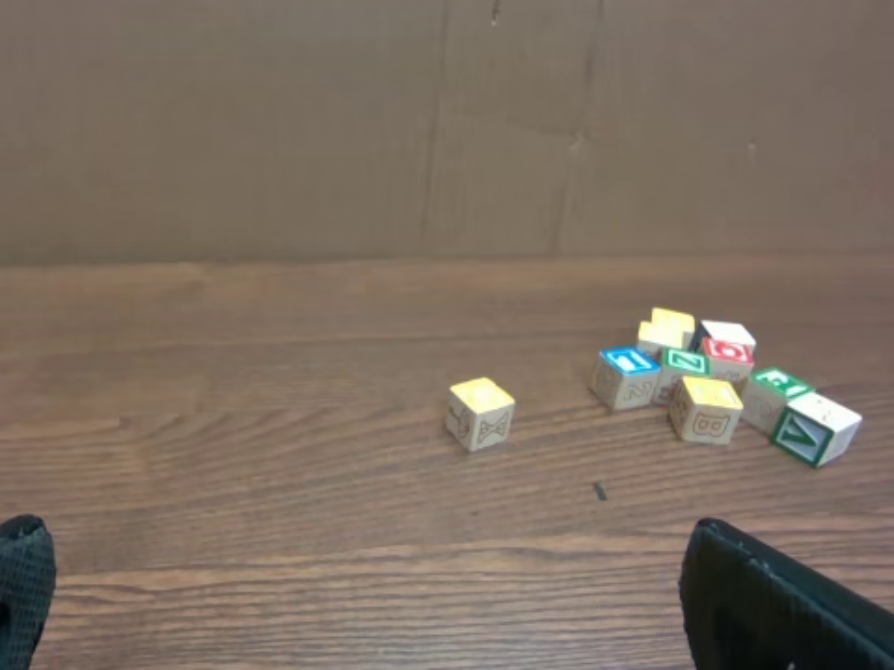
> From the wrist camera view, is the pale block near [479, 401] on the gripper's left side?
nope
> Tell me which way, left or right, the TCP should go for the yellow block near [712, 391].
Right, I think.
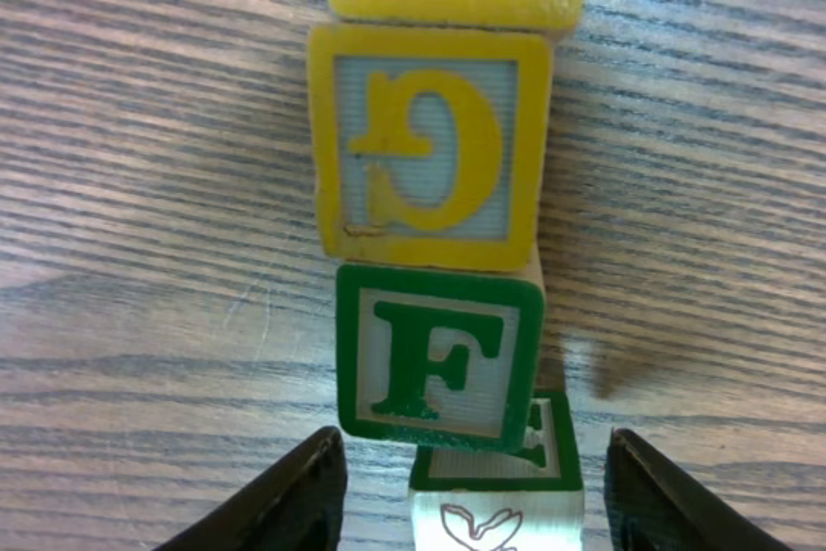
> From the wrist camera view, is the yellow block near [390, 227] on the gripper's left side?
yep
